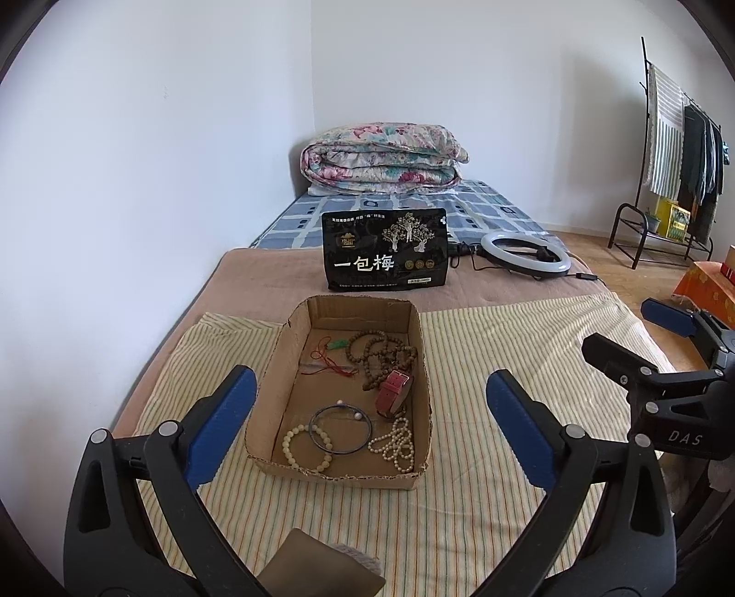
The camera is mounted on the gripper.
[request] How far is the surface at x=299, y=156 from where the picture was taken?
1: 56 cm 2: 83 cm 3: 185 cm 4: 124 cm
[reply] 4: 124 cm
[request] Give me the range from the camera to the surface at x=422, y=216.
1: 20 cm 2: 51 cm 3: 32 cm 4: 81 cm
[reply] 2: 51 cm
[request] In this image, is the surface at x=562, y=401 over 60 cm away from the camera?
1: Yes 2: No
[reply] 2: No
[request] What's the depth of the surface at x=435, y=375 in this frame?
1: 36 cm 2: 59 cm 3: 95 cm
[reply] 1: 36 cm
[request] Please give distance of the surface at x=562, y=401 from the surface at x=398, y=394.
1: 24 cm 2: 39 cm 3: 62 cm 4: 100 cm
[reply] 1: 24 cm
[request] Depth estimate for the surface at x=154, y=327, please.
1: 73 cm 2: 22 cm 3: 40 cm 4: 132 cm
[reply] 3: 40 cm
